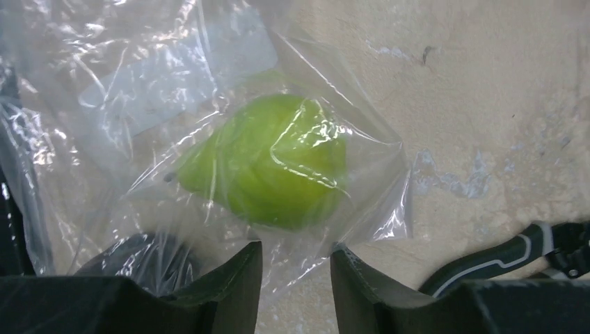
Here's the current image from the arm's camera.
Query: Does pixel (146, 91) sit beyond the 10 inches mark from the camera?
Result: No.
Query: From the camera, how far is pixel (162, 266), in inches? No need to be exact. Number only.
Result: 8
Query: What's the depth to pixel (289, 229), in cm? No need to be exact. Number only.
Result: 18
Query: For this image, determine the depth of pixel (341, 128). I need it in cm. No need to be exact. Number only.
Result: 19
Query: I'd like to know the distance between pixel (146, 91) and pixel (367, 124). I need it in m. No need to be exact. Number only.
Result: 0.14
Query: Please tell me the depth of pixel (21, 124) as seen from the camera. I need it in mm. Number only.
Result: 186
